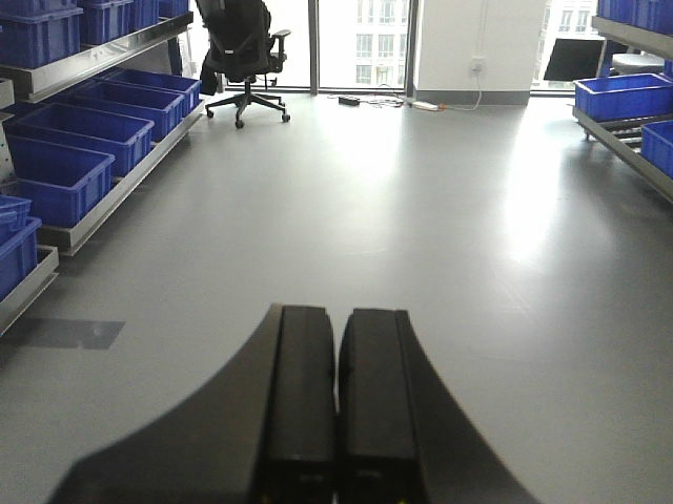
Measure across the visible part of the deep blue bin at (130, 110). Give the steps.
Physical size: about 50.5 cm
Edges: (75, 102), (181, 118)
Size in the image = sqrt((181 - 75)^2 + (118 - 102)^2) = 107 px
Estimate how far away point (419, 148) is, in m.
3.076
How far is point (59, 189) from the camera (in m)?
1.732
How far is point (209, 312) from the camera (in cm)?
178.0
